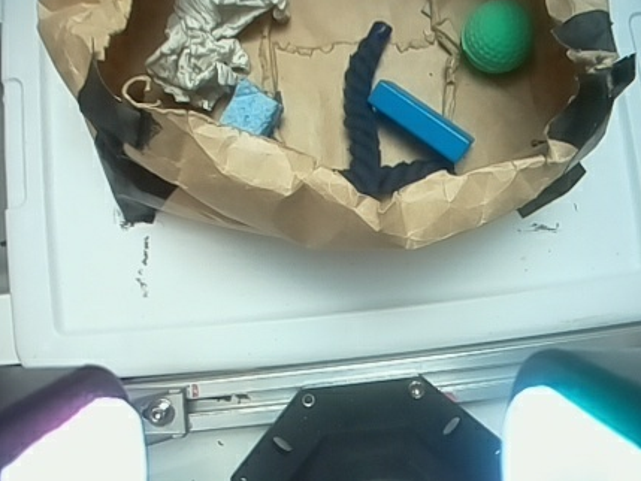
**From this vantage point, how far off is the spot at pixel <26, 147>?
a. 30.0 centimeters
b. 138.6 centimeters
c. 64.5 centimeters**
a.

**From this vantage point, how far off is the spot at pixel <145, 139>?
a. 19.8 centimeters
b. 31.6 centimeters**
a.

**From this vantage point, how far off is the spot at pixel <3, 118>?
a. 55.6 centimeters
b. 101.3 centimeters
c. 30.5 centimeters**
c.

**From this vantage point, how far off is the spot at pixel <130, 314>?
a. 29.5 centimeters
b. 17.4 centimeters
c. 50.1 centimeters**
a.

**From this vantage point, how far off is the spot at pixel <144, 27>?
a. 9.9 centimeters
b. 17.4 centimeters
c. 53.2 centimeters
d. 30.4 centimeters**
d.

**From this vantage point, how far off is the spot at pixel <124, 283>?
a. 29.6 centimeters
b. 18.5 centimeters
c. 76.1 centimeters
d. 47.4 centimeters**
a.

